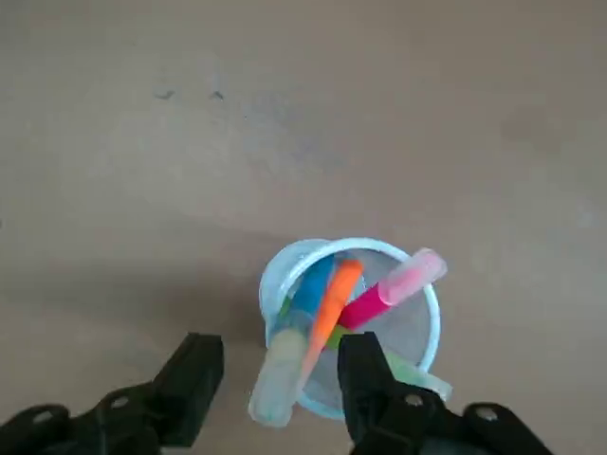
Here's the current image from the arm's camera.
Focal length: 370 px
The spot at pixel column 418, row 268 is 9.1 centimetres above the table.
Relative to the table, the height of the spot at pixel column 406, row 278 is 8.6 centimetres.
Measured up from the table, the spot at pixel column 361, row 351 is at 14.6 centimetres.
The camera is 26.4 centimetres above the table.
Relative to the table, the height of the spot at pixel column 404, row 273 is 8.5 centimetres.
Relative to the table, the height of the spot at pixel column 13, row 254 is 0.0 centimetres.
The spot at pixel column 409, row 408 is 17.8 centimetres above the table.
